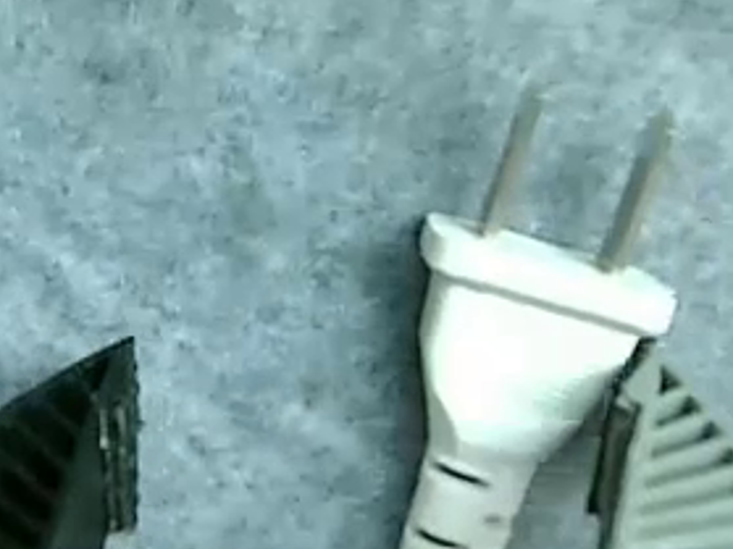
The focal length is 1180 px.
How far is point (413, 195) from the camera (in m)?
0.123
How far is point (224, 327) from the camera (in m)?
0.126
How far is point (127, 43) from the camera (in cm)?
12.3
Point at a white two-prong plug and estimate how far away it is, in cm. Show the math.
Location: (534, 321)
Endpoints: (420, 347), (625, 363)
Size in the image = √((625 - 420)² + (363 - 347)²) = 206 px
Physical size ≈ 2.0 cm
Depth = focal length · physical size / size in the image = 1180 · 2.0 / 206 = 11.5 cm
